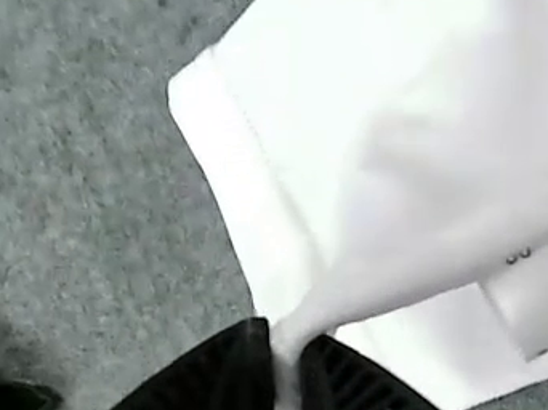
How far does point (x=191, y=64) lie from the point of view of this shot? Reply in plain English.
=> That's 22.7cm.
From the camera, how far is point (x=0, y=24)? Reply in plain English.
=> It's about 26.6cm away.
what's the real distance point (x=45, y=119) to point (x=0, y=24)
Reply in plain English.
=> About 3.8cm, straight-line.
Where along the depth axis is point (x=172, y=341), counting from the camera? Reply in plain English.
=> 24.3cm.
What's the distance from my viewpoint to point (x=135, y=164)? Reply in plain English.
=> It's 24.9cm away.
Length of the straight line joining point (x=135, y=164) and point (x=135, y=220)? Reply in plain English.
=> Somewhere around 1.9cm.
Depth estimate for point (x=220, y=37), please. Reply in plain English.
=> Estimated at 24.0cm.
